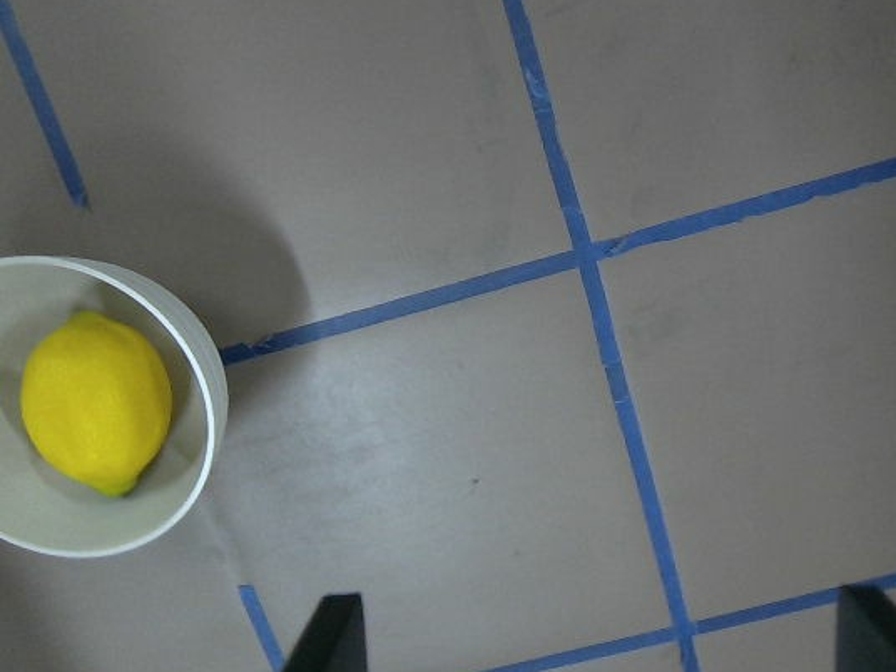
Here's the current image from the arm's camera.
<question>Would moving the gripper 16 inches in its pointing direction leave it still before the lemon? (yes/no)</question>
<answer>No</answer>
<question>To get my fingers lined up with the bowl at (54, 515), which way and how far do I move sideways?</question>
<answer>Left 10.3 inches</answer>
<question>how much further forward from fingertips to the bowl</question>
<answer>9.1 inches</answer>
<question>need to line up on the lemon, how much each way</question>
<answer>Left 8.9 inches / up 0.4 inches</answer>
